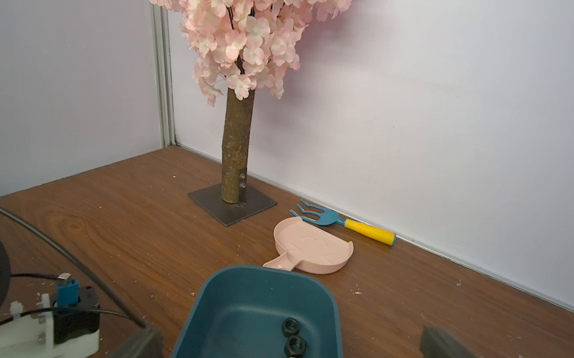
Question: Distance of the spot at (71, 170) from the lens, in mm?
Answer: Depth: 687 mm.

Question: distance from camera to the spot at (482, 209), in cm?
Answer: It's 52.3 cm away.

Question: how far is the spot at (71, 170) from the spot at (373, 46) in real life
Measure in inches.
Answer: Somewhere around 29.4 in.

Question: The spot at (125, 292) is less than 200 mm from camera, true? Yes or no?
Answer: No.

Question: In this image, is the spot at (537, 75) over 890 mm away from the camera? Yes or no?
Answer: No.

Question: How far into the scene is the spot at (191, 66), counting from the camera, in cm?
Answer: That's 80.1 cm.

